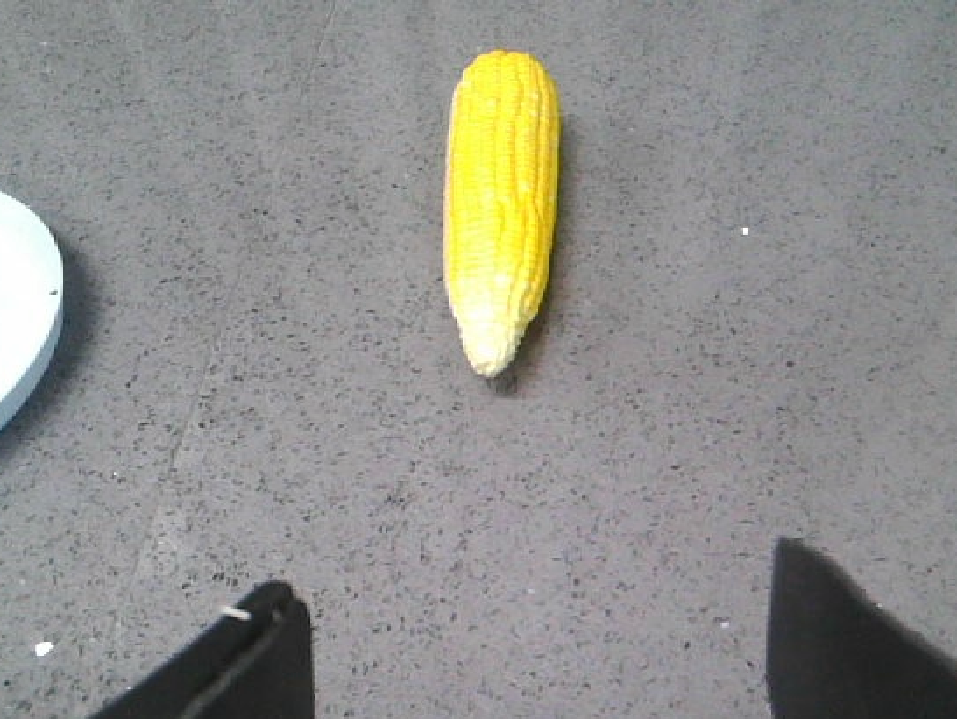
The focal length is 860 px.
To fit around the corn at column 505, row 123, the fingers should spread 4.5 centimetres.
The distance between the lens and the plate at column 18, row 267 is 37.1 centimetres.
